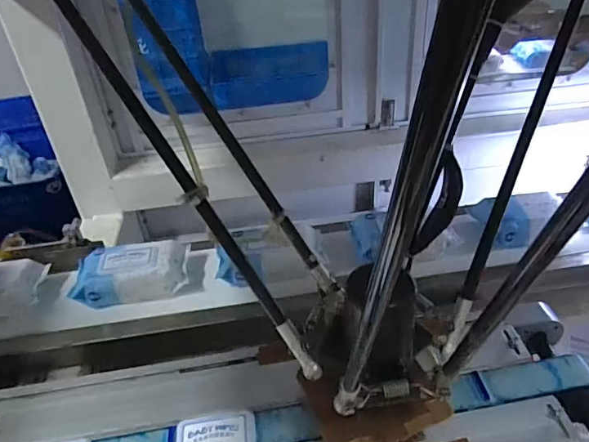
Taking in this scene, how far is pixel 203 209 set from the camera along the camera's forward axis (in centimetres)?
52.1

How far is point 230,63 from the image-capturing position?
2470mm

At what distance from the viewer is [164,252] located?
862mm

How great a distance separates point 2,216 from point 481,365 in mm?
1672

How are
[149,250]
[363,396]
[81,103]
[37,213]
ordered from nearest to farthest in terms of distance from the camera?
[363,396] < [149,250] < [81,103] < [37,213]

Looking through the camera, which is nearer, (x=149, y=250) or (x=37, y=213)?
(x=149, y=250)

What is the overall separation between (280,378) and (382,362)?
0.227 metres

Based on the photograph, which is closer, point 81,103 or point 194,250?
point 194,250

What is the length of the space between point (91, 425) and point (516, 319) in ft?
2.012

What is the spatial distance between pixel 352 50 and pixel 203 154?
1.338 ft

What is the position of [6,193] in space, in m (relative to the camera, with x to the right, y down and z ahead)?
(-1.019, -0.100, 1.808)

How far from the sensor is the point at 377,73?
3.669ft

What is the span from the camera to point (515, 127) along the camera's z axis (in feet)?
3.437

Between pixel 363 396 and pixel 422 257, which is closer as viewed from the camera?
pixel 363 396

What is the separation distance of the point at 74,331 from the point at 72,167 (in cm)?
38.9

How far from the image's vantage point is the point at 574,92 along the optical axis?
1.204 meters

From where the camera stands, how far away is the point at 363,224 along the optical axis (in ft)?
2.936

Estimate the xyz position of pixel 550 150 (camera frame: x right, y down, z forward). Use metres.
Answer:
(0.695, -0.191, 1.286)

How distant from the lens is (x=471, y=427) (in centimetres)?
61.9

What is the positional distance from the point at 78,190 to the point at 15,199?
907 mm

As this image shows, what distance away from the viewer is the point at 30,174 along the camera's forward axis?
7.345 ft

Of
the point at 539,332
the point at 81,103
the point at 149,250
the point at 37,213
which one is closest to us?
the point at 539,332

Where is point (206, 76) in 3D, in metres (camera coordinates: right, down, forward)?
(-0.430, -0.715, 2.446)
